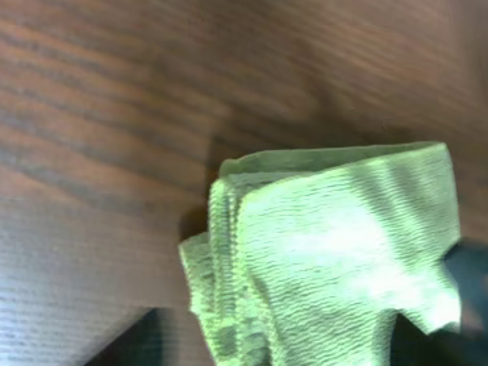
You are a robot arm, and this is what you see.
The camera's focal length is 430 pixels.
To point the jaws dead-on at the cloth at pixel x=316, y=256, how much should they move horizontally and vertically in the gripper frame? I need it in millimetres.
21 millimetres to the right, 46 millimetres down.
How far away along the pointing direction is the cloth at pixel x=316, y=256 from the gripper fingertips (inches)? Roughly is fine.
4 inches.
